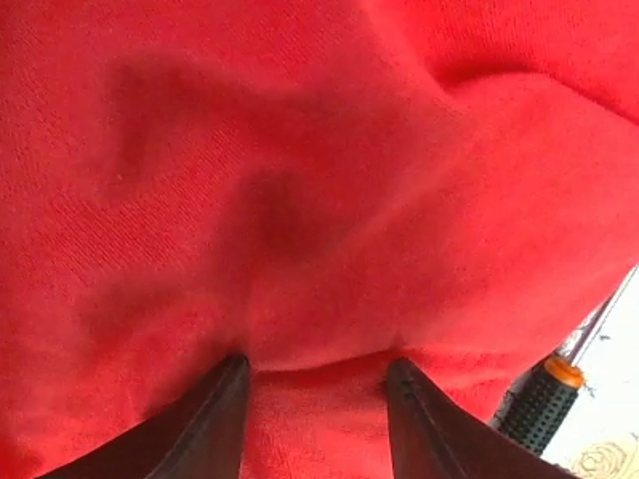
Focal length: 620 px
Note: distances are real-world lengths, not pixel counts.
How far apart, point to point, are pixel (32,452) and pixel (244,274)? A rough figure will do.
Answer:
Around 7cm
Would you say pixel (402,474) lies more than 7cm from where the camera is? (Y/N)
Answer:
Y
How far from pixel (402,474) is pixel (297,125)? A rough figure will do.
Answer:
Around 7cm
How much distance lies between pixel (601,135) and pixel (303,101), point to point? A rough figure will do.
Answer:
Around 6cm
Depth of pixel (244,274) from the viewer? A rough figure will do.
Answer:
Around 13cm
how far away is pixel (183,204) from the camera in this shot
A rough figure will do.
Answer:
Around 12cm
